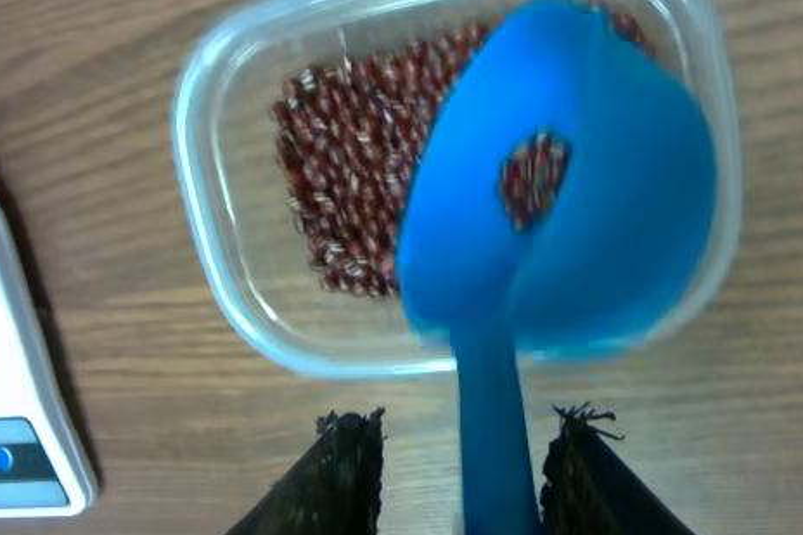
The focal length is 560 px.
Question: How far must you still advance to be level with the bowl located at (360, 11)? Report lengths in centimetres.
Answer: 9.4 cm.

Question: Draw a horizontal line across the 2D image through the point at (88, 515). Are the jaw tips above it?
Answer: Yes.

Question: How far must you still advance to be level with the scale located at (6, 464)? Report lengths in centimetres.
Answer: 13.5 cm.

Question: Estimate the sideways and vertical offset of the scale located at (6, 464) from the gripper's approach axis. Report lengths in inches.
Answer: Left 9.3 in, down 5.9 in.

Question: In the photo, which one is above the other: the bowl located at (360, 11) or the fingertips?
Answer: The bowl located at (360, 11).

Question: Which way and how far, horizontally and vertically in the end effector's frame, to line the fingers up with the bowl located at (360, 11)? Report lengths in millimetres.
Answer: Left 31 mm, up 64 mm.

